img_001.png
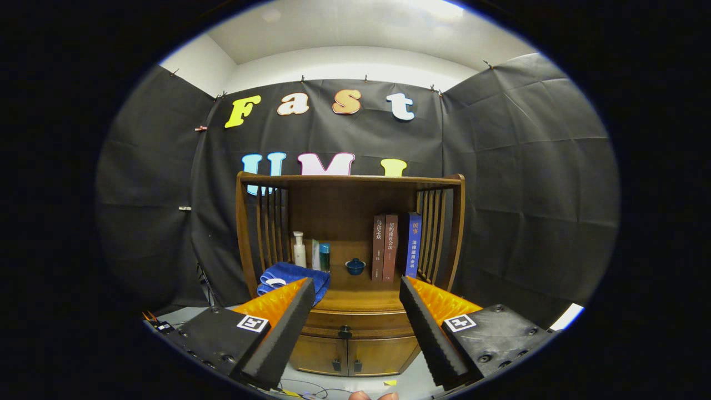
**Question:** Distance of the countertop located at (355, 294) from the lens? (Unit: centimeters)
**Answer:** approx. 49.3 centimeters

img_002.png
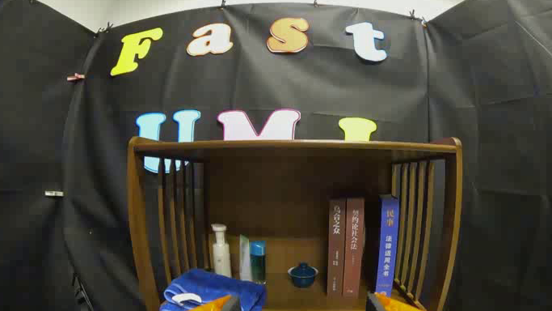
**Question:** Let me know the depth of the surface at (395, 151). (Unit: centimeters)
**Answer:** approx. 39.2 centimeters

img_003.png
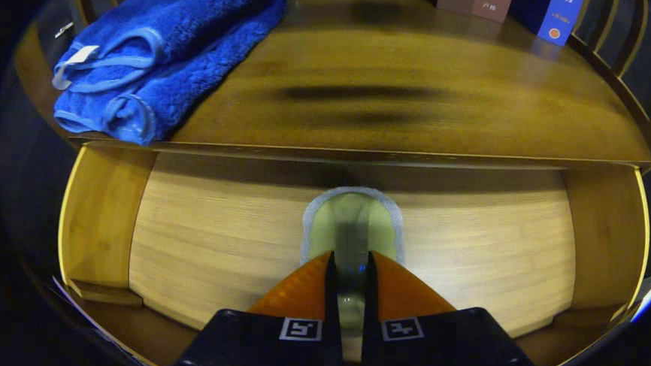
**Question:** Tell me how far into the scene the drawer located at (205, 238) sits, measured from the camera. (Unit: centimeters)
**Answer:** approx. 20.1 centimeters

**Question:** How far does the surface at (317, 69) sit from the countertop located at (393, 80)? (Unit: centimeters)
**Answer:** approx. 4.4 centimeters

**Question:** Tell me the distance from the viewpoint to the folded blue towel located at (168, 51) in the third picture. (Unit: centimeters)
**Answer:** approx. 8.4 centimeters

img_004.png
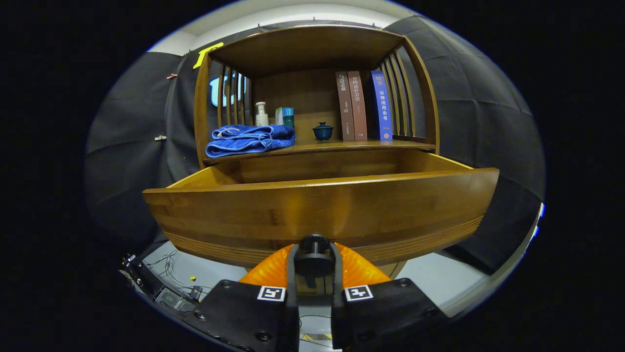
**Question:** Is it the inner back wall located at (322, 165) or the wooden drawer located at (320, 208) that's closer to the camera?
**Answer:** the wooden drawer

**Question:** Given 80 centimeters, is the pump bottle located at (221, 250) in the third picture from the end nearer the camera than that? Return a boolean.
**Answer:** true

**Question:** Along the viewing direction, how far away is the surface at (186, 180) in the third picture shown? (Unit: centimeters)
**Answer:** approx. 23.2 centimeters

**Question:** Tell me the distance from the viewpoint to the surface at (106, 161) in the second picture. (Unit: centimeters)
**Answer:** approx. 110.3 centimeters

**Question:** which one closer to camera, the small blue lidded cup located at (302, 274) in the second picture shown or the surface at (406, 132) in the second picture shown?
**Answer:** the small blue lidded cup located at (302, 274) in the second picture shown

